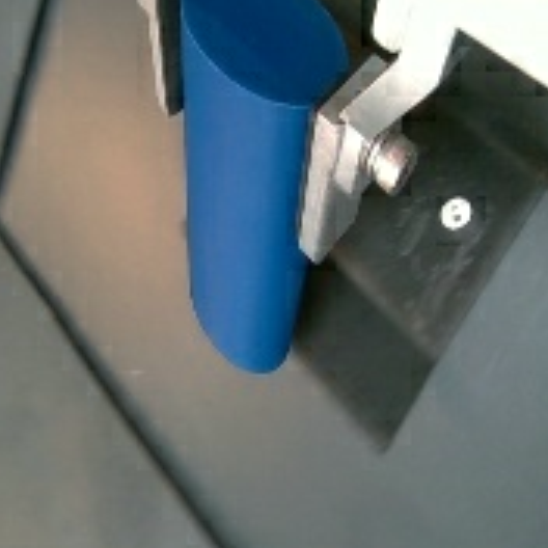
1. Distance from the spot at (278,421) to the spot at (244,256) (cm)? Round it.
~14 cm
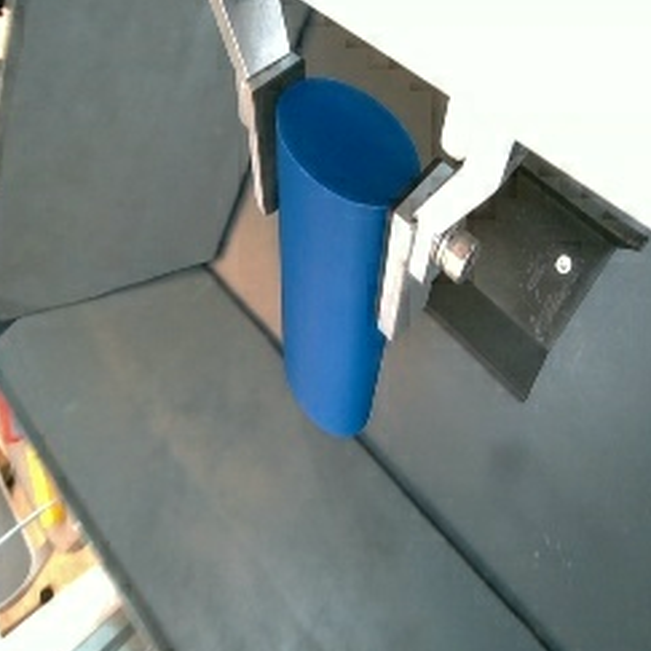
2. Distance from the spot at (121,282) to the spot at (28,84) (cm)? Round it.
~15 cm
